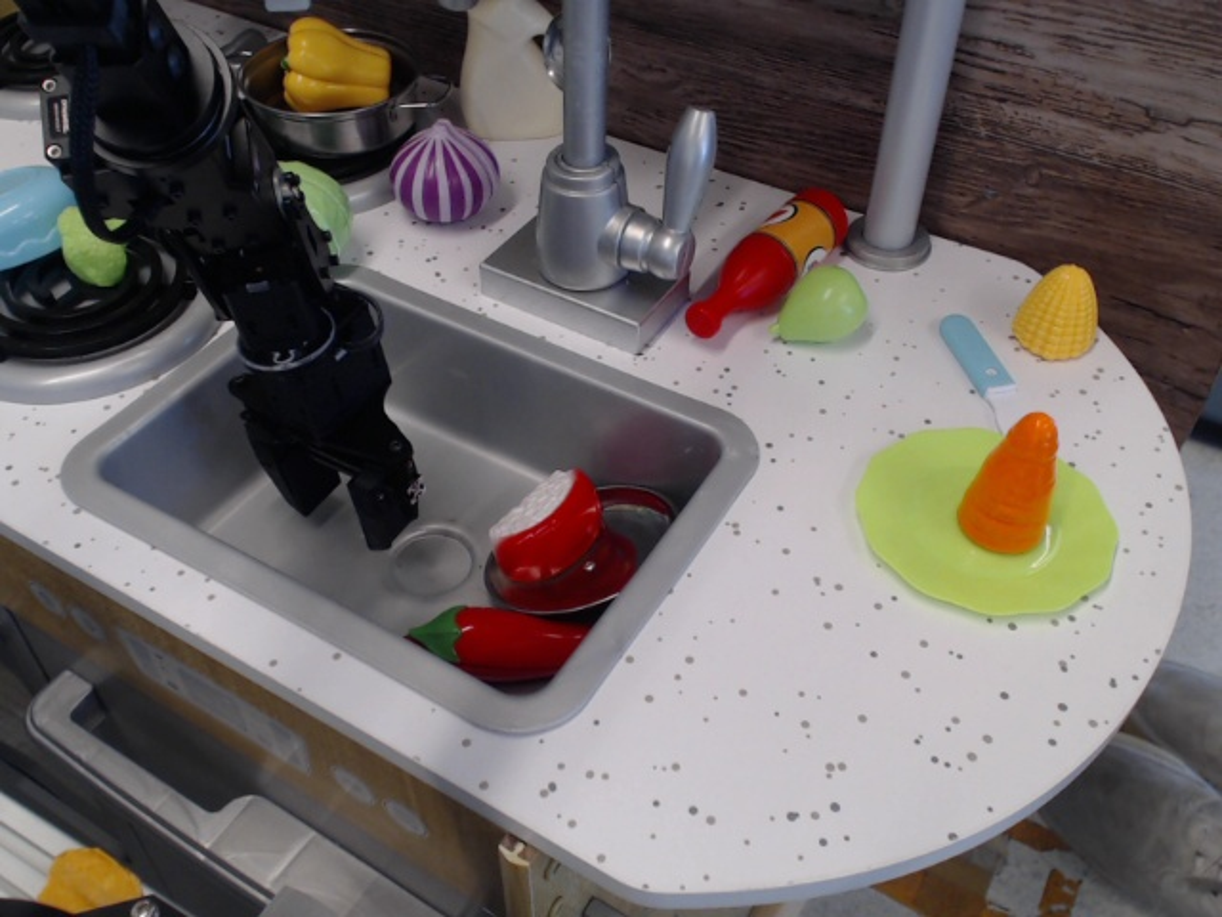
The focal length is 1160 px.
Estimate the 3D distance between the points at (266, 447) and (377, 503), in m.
0.06
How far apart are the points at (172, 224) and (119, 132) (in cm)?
5.9
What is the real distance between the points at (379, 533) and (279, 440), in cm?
6.4
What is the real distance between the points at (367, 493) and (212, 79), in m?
0.20
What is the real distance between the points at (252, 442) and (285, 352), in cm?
7.8
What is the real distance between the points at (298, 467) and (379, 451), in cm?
7.8
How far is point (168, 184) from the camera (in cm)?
37.0
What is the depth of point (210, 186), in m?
0.38
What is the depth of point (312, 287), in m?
0.46
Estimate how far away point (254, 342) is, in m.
0.46
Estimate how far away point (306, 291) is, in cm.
45.8
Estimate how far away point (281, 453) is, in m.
0.53
